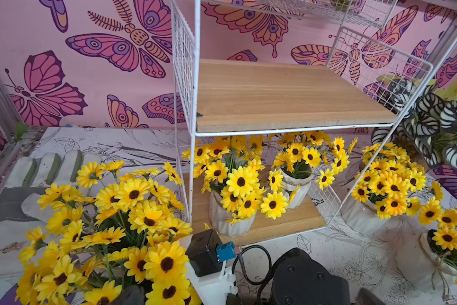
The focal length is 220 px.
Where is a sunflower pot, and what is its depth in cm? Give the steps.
Position in the image: (420, 264)
Edge pixels: (406, 280), (437, 256)
Size in the image = sqrt((437 - 406)^2 + (280 - 256)^2) = 39 px
Physical size ≈ 7.4 cm
Depth = focal length * physical size / size in the image = 220 * 7.4 / 39 = 41.7 cm
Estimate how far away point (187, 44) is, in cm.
21.5
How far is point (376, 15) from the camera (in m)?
0.591
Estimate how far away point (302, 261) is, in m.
0.210
